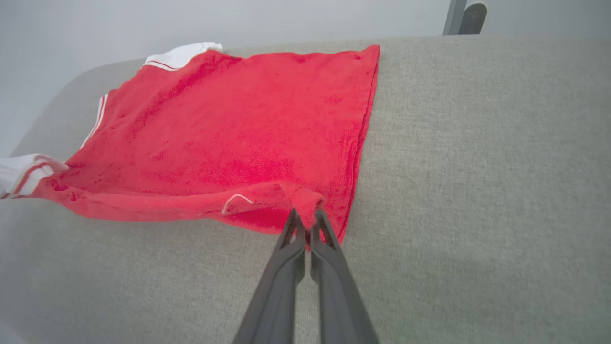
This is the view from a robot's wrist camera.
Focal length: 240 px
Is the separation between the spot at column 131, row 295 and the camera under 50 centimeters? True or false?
True.
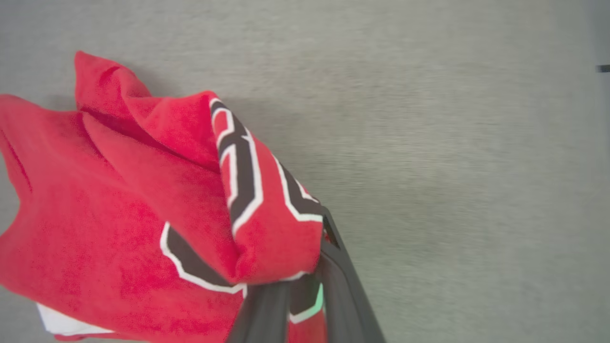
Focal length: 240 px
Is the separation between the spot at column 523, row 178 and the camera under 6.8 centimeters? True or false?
False.
